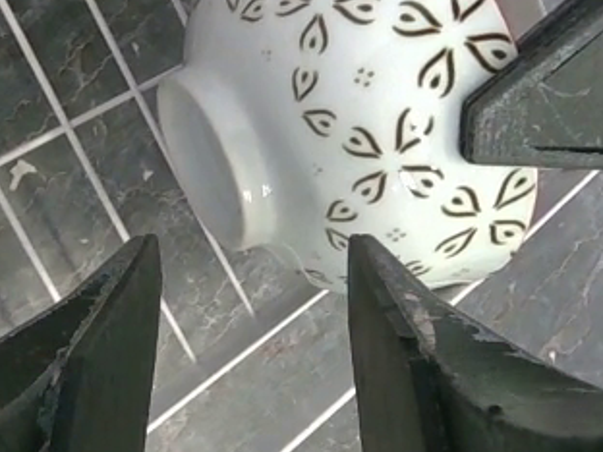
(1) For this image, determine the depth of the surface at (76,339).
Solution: 0.094 meters
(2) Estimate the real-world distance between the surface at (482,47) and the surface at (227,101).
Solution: 0.057 meters
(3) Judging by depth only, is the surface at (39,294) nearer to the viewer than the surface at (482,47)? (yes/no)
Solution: No
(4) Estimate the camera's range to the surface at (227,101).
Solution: 0.170 meters
